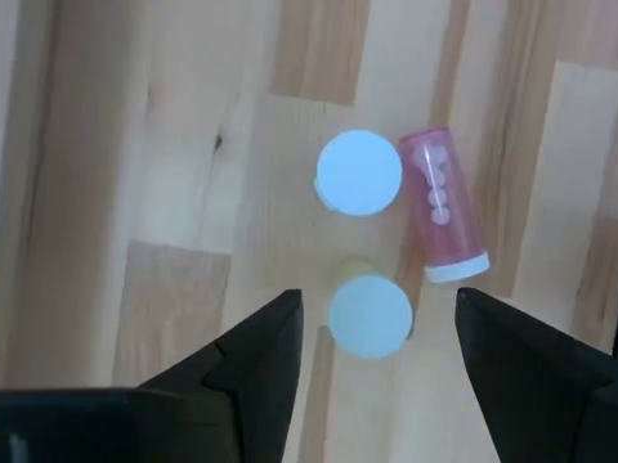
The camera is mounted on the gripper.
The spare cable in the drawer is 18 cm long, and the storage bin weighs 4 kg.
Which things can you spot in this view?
A pink bottle with a white cap, two round white-topped items, a wooden surface and black gripper fingers.
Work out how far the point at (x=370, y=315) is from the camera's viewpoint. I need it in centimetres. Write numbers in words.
Thirteen centimetres
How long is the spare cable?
18 cm
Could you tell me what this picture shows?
A black gripper is held over a wooden surface where a few small white-capped containers sit close together.
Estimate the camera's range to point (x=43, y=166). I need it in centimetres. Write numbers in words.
Nineteen centimetres
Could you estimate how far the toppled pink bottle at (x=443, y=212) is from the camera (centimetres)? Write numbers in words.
Eighteen centimetres
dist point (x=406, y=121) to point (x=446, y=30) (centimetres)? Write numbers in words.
Four centimetres
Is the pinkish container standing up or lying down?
Lying on its side
